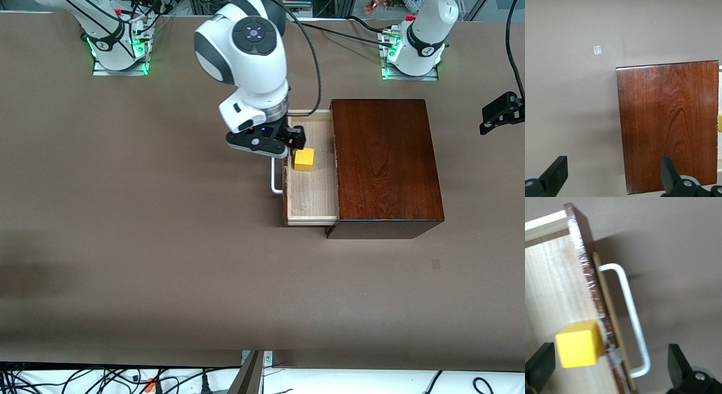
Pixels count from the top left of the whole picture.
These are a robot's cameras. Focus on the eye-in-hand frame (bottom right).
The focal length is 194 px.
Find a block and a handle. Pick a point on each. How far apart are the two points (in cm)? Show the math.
Block: pixel (579, 344), depth ≈ 25.9 cm
Handle: pixel (635, 322), depth ≈ 26.9 cm
Difference across the image ≈ 8.0 cm
Depth difference = 26.9 - 25.9 = 1.0 cm
Total distance = sqrt(difference across the image^2 + depth difference^2) = sqrt(8.0^2 + 1.0^2) = 8.1 cm
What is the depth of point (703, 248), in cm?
38.8
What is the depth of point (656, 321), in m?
0.415
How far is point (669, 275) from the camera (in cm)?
40.2
